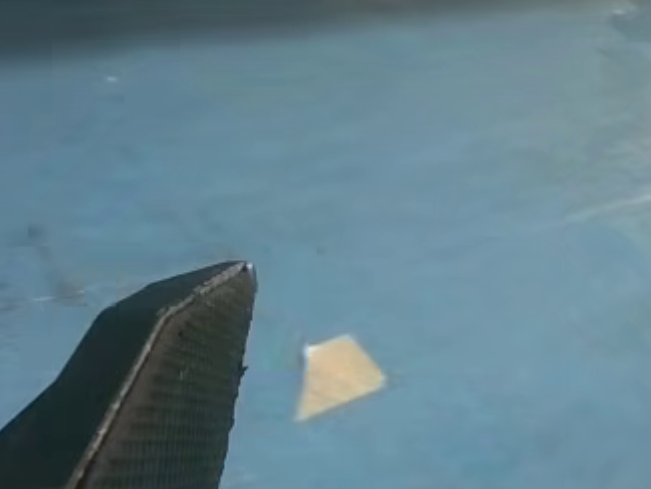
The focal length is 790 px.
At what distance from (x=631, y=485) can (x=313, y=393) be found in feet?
0.282

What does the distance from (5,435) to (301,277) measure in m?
0.197

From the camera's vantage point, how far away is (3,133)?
35.9 centimetres

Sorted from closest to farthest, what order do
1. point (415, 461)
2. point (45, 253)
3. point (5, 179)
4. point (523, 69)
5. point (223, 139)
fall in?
point (415, 461)
point (45, 253)
point (5, 179)
point (223, 139)
point (523, 69)

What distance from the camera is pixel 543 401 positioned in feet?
0.706

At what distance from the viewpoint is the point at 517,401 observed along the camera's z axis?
21.5cm

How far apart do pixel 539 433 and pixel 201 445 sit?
0.139m

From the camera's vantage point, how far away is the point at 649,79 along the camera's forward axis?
47.5cm

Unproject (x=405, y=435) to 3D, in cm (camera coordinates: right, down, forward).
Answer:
(2.1, 5.0, 20.4)

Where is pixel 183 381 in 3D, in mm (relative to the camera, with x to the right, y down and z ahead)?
(-14, 14, 84)

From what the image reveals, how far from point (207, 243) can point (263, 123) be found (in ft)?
0.374

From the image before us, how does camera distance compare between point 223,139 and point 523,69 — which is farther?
point 523,69

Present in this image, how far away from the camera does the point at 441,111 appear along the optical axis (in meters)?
0.409

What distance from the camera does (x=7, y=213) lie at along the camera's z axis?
299 mm

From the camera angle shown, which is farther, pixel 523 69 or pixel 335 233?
pixel 523 69

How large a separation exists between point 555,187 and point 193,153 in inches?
6.23

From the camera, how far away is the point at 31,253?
0.903 ft

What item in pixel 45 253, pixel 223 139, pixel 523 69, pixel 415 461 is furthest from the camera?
pixel 523 69

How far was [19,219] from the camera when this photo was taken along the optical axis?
295 mm

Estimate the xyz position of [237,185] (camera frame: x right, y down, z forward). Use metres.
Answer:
(-0.034, -0.024, 0.324)

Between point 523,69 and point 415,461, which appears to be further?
point 523,69

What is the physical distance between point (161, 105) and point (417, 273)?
183mm

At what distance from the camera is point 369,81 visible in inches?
17.43
